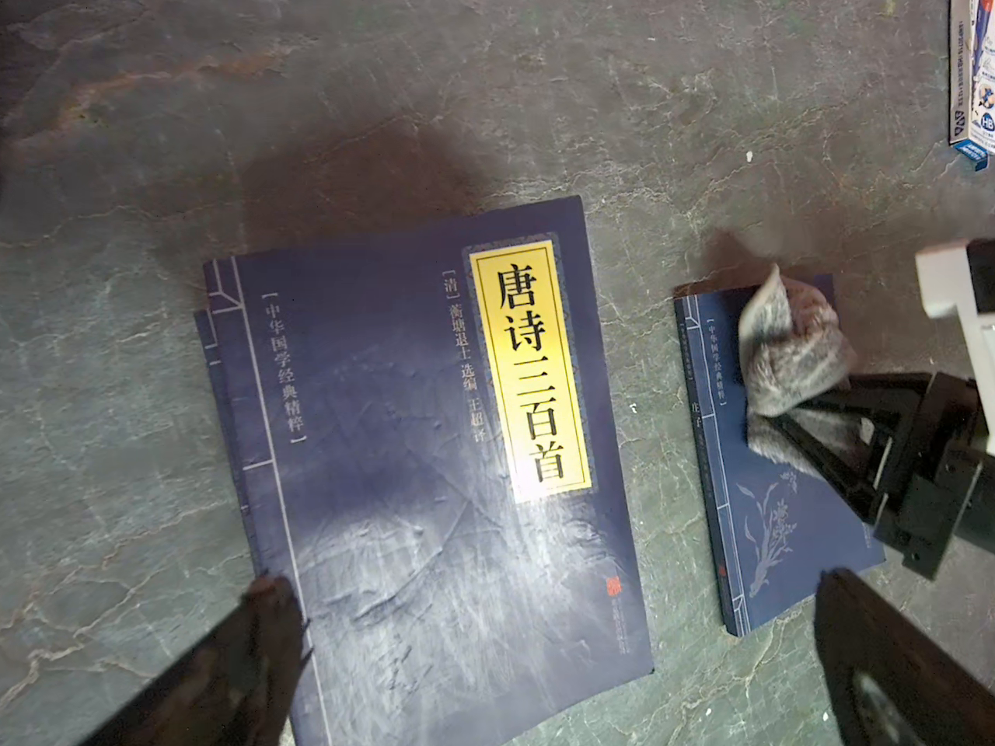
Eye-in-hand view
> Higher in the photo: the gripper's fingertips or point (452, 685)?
the gripper's fingertips
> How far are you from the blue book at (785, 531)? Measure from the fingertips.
approx. 27.8 cm
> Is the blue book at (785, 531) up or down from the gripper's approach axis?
down
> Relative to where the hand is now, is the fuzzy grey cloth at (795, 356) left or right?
right
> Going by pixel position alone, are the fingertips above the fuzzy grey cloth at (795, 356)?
no
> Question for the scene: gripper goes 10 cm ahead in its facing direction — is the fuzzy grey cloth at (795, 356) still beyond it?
yes
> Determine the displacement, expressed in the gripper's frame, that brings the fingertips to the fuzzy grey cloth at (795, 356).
right 13.0 cm, then down 6.7 cm, then forward 18.2 cm
